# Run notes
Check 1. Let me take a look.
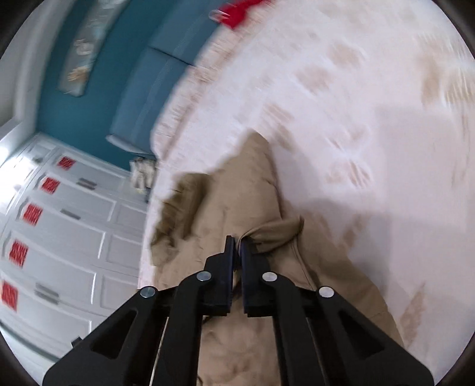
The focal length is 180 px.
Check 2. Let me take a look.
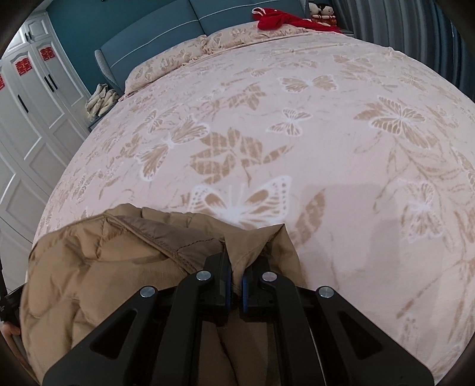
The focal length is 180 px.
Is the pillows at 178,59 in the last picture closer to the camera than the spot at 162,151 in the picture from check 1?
Yes.

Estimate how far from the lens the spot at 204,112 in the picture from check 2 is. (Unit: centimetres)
Roughly 33.2 cm.

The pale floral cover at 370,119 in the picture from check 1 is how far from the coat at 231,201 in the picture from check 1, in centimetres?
Roughly 15.9 cm.

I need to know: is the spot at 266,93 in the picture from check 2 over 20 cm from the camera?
Yes.

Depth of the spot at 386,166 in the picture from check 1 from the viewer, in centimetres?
Roughly 10.0 cm.

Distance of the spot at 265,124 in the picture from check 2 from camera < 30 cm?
Yes.

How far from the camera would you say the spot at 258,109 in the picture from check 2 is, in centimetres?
Roughly 27.2 cm.

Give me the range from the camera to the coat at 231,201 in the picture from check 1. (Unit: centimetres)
Roughly 18.6 cm.

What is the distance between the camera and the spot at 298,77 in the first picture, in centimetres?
Roughly 23.1 cm.

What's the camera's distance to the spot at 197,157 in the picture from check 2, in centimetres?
Roughly 24.2 cm.

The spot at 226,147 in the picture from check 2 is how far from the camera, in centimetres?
Roughly 23.5 cm.

